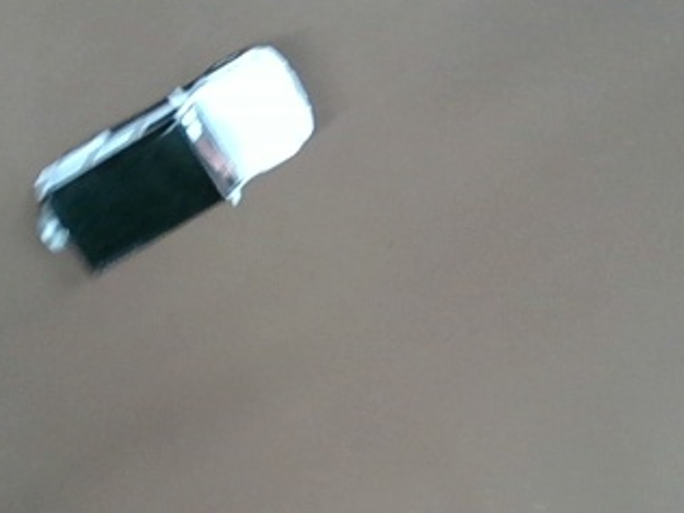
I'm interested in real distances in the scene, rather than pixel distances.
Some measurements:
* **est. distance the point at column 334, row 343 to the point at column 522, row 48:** 17.7 cm.
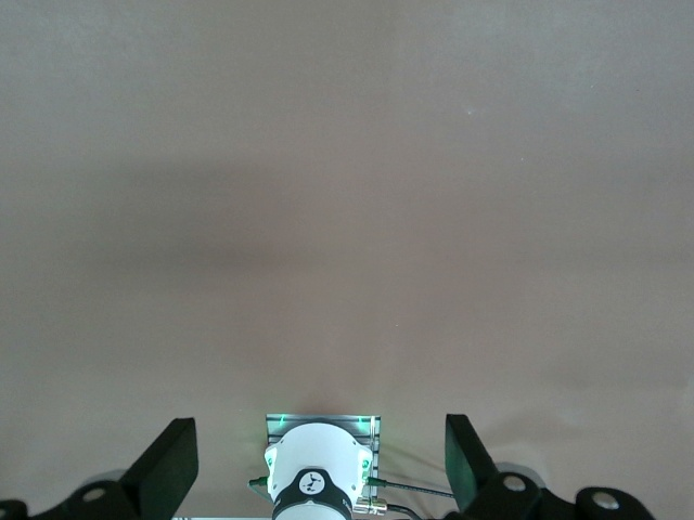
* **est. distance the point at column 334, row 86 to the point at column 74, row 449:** 77.0 cm.
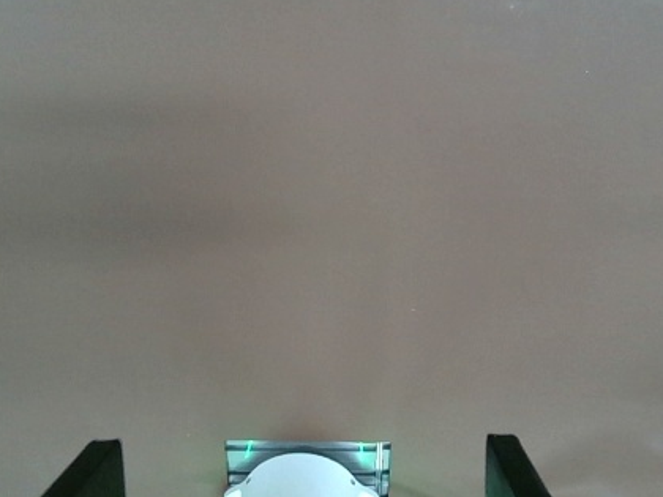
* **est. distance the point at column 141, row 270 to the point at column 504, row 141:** 39.4 cm.
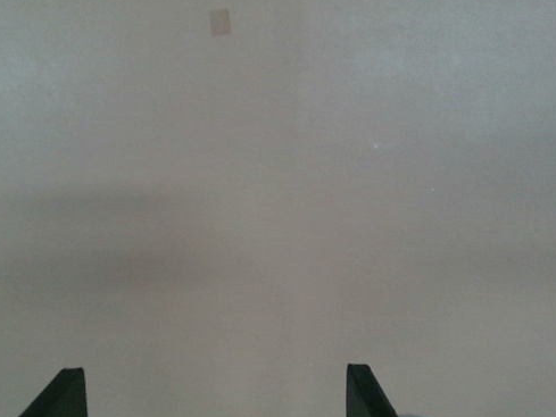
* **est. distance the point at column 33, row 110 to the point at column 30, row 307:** 27.7 cm.
